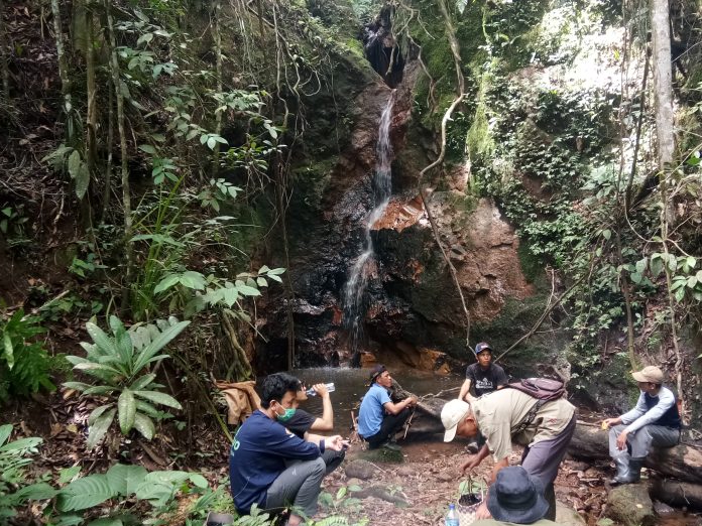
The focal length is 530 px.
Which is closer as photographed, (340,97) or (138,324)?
(138,324)

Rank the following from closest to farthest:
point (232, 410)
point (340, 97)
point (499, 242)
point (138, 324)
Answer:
1. point (138, 324)
2. point (232, 410)
3. point (499, 242)
4. point (340, 97)

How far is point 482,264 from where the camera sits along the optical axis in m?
8.93

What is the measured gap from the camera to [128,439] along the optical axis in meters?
4.40

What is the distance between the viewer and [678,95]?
23.5 feet

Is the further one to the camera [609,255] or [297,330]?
[297,330]

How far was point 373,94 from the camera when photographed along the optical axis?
1128 cm

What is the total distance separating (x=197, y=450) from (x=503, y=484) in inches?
129

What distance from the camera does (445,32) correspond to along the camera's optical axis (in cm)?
1027

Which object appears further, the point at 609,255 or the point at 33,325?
the point at 609,255

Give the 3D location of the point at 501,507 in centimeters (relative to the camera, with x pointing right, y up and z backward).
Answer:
(74, -119, -251)

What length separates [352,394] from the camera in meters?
9.05

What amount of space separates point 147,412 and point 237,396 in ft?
4.92

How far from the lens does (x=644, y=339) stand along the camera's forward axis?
655 centimetres

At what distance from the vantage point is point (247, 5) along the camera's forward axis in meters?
8.46

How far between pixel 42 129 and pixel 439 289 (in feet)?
20.8

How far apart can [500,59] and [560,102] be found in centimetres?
149

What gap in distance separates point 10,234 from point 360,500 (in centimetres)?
387

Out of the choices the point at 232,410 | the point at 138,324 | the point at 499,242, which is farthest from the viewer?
the point at 499,242

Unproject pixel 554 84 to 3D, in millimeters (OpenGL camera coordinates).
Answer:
(3373, 2956, -8555)

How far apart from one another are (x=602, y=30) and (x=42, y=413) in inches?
346

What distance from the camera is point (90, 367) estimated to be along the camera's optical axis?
355 cm

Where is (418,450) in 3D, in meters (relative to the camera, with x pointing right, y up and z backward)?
(0.85, -2.35, -6.56)
